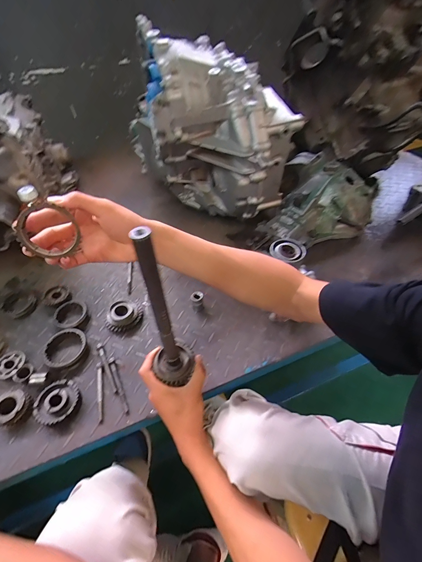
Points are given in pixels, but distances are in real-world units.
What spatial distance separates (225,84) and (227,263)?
0.387 m

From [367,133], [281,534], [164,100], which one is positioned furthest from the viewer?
[367,133]

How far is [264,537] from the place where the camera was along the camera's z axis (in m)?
0.324

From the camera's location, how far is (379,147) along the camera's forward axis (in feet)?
2.388

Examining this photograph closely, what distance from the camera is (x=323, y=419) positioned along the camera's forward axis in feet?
1.411

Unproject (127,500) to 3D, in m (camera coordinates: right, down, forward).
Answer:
(-0.109, 0.288, 0.351)

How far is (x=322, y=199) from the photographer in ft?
2.242

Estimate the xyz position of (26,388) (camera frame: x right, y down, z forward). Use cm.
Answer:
(-32.6, 19.1, 47.4)

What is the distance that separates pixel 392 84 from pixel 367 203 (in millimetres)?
300

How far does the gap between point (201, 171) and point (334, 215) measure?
1.223ft

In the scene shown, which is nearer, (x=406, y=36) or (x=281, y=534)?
(x=281, y=534)

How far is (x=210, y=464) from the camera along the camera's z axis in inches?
14.58

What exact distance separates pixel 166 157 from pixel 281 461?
61.6 cm

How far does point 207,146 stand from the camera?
560mm

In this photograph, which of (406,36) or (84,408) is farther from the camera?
(406,36)

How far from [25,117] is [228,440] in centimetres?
105.3

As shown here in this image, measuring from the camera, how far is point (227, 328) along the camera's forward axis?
1.793 ft

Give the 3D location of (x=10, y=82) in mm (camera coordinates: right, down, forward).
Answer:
(-1318, -1305, 1756)

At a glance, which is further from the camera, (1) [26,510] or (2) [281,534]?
(1) [26,510]

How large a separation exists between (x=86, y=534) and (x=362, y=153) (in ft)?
3.213

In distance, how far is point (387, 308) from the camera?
28.0 cm

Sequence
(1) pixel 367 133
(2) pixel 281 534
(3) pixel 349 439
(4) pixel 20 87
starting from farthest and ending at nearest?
(4) pixel 20 87 → (1) pixel 367 133 → (3) pixel 349 439 → (2) pixel 281 534

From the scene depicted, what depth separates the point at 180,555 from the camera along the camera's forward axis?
73.7 centimetres
